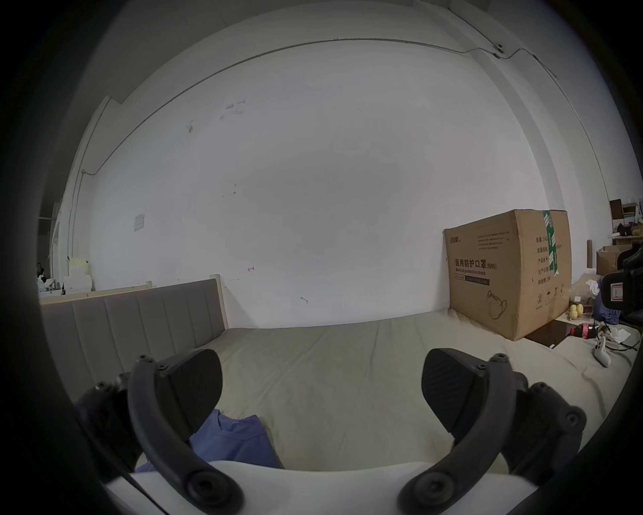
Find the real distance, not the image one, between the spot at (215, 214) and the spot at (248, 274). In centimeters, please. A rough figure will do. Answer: About 52 cm.
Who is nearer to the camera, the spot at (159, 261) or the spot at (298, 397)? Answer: The spot at (298, 397).
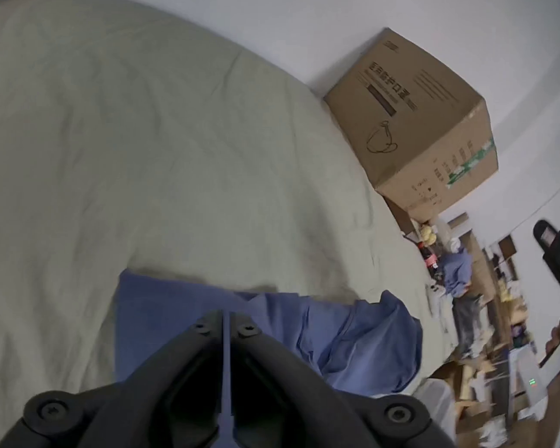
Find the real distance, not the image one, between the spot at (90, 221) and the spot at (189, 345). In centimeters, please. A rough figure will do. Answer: About 18 cm.
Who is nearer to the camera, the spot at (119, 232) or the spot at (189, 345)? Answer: The spot at (189, 345).
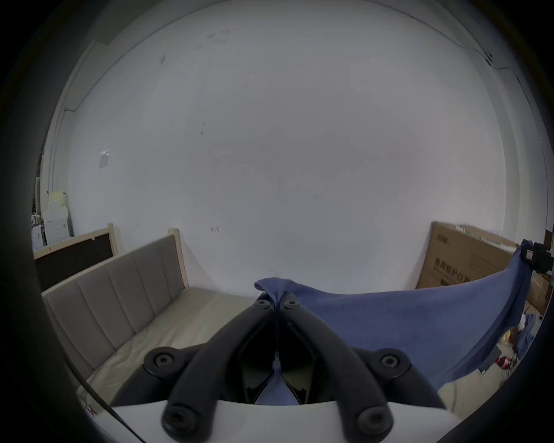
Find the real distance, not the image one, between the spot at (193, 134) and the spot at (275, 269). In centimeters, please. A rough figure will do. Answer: About 89 cm.
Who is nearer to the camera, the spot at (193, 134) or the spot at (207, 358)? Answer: The spot at (207, 358).
